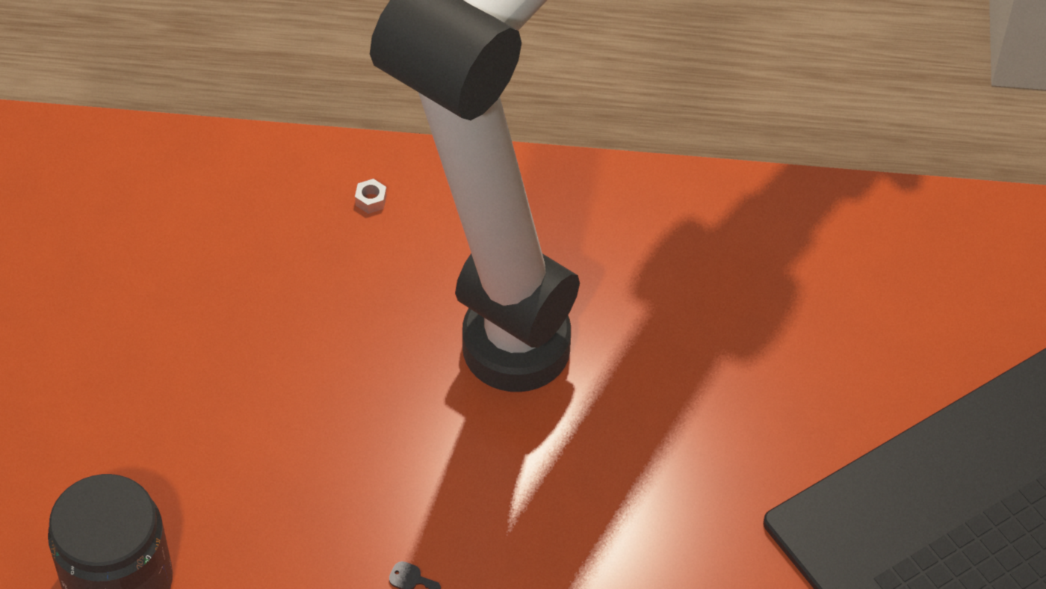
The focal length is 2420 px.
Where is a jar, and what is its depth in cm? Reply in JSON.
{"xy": [108, 537], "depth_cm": 185.9}
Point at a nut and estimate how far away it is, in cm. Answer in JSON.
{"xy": [369, 189], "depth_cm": 217.7}
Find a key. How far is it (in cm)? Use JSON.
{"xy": [409, 577], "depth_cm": 195.4}
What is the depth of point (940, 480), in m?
2.003
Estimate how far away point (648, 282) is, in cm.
213.0
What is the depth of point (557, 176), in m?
2.198
